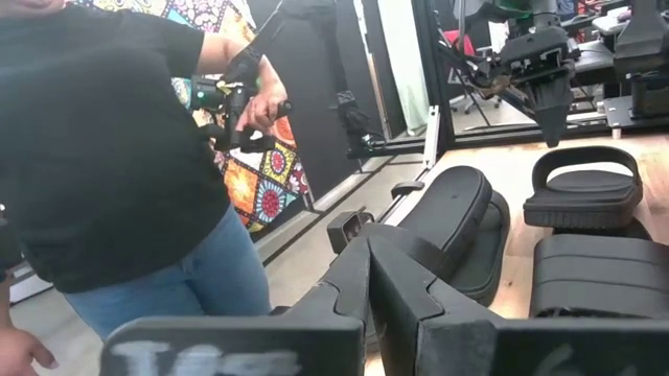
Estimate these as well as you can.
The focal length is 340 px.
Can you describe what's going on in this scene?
A person in a dark T-shirt and blue jeans stands beside a light wooden surface, with a hand on a black handheld device. Black padded items, some with straps, sit on the surface, and a robot arm reaches in from the upper right. A colorful patterned hanging and a dark wall are in the background.

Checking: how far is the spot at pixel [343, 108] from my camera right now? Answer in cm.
Roughly 89.5 centimeters.

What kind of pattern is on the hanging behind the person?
Colorful patchwork of floral, mandala-like tiles

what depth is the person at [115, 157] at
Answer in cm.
Roughly 52.2 centimeters.

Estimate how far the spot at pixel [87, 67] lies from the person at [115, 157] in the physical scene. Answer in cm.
Roughly 13.6 centimeters.

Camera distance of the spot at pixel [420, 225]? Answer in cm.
Roughly 35.5 centimeters.

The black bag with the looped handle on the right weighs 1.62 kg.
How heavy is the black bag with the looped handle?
1.62 kg

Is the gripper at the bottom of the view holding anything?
No, it doesn't appear to be holding anything.

